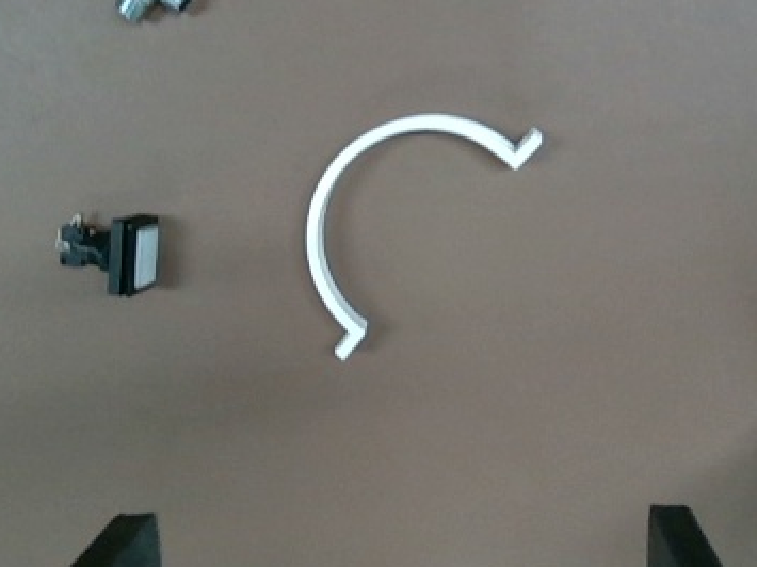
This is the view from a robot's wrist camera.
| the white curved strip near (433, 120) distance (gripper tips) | 39cm. |
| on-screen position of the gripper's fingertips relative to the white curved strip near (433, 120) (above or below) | Below. |
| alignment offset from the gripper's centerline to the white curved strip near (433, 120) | Left by 1cm; up by 9cm. |
